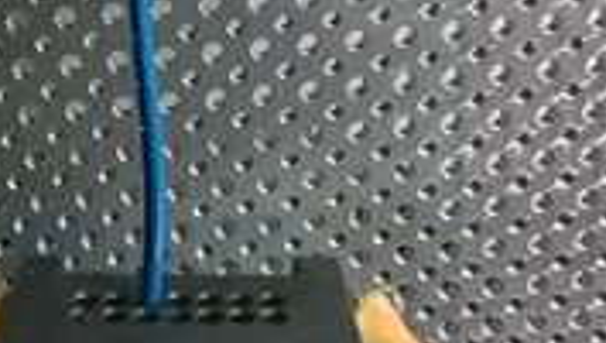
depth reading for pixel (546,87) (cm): 45.9
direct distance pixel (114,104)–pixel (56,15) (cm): 4.6
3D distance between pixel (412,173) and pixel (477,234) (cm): 4.3
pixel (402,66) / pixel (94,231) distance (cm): 15.1
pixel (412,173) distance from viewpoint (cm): 46.5
